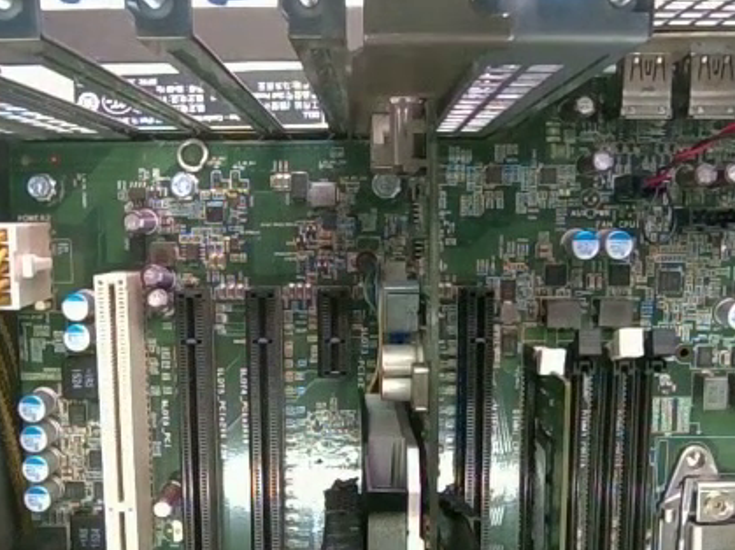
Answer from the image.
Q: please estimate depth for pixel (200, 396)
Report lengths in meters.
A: Roughly 0.204 m from the viewpoint.
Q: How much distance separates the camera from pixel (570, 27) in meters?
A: It's 0.091 m away.
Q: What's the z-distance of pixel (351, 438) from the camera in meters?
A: Close to 0.205 m.
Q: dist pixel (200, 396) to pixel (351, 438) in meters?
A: About 0.047 m.
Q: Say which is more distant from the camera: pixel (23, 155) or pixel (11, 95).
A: Pixel (23, 155) is farther.
